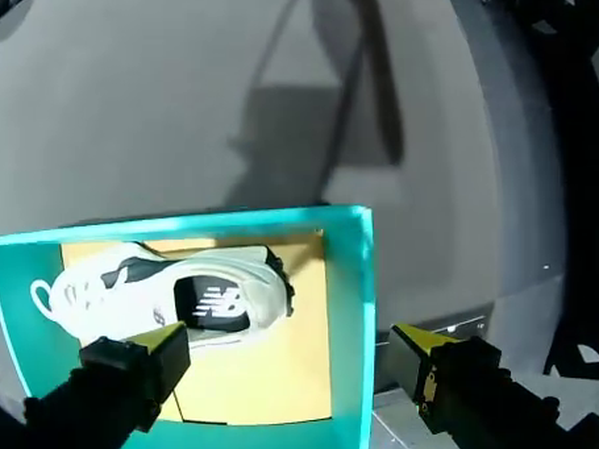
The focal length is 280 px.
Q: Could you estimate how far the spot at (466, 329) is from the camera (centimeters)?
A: Somewhere near 34.6 centimeters.
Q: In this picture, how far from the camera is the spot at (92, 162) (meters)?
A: I'd estimate 0.287 meters.
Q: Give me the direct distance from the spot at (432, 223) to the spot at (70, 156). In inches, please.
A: Around 19.8 inches, point to point.
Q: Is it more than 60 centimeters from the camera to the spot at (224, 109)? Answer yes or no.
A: no
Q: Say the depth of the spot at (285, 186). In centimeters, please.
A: That's 31.3 centimeters.
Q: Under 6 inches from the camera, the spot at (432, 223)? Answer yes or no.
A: no
